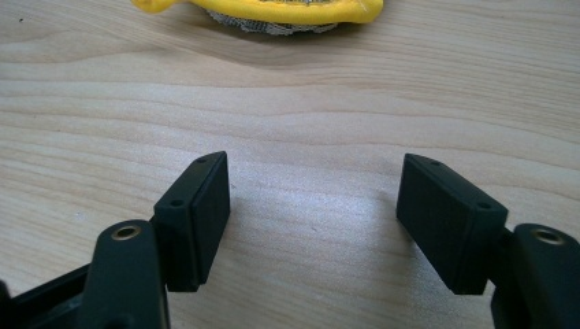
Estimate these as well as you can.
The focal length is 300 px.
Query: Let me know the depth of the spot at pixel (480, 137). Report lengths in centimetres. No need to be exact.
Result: Its depth is about 13 centimetres.
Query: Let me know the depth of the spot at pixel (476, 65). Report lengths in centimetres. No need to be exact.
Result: Its depth is about 14 centimetres.
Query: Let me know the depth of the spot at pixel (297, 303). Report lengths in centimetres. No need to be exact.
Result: Its depth is about 10 centimetres.
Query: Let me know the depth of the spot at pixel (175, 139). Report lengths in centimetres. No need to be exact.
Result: Its depth is about 12 centimetres.
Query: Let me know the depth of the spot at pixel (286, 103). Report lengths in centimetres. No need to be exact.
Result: Its depth is about 13 centimetres.
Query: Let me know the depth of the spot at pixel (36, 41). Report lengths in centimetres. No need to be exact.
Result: Its depth is about 15 centimetres.
